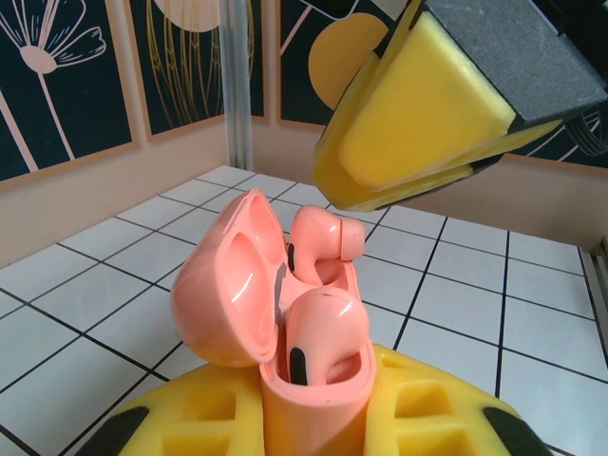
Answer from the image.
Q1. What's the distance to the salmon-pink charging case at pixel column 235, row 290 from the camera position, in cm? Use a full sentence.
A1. Looking through the camera, the salmon-pink charging case at pixel column 235, row 290 is about 6.5 cm away.

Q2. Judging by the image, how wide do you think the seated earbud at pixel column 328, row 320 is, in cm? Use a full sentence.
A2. Side to side, the width of the seated earbud at pixel column 328, row 320 is about 1.5 cm.

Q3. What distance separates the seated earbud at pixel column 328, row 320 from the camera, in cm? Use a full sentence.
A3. The seated earbud at pixel column 328, row 320 lies at roughly 6.6 cm from the camera.

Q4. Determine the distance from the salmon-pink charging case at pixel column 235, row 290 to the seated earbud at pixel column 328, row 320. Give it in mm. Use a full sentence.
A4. Going straight from the salmon-pink charging case at pixel column 235, row 290 to the seated earbud at pixel column 328, row 320 covers 17 mm.

